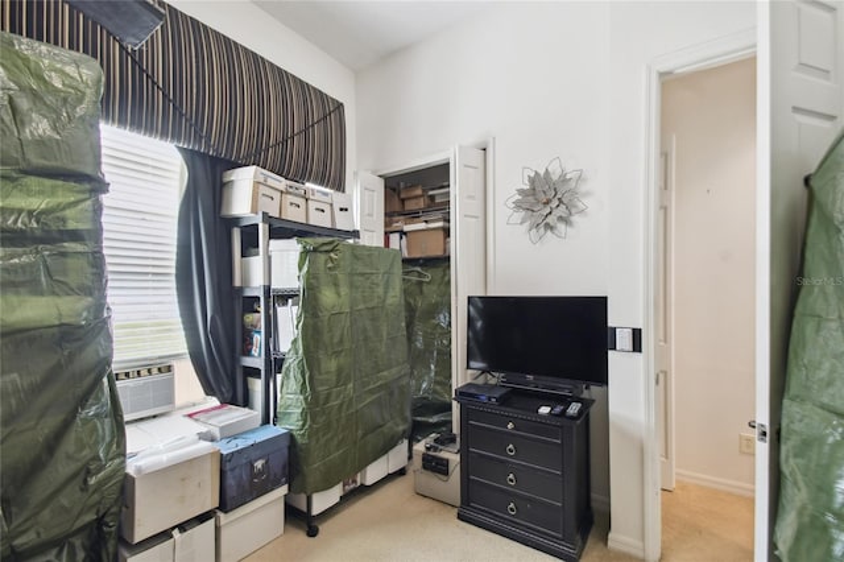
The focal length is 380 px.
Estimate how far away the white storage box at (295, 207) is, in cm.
253.1
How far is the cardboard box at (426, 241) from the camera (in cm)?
316.8
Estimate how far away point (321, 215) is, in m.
2.703
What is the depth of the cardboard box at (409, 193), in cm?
341.4
